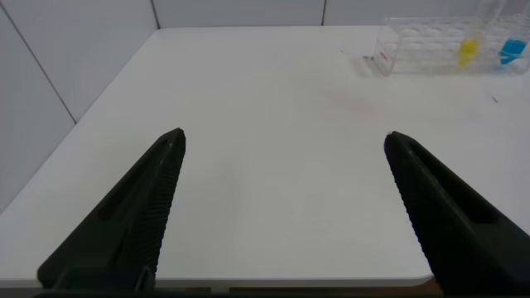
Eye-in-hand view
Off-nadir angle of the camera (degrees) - 46 deg
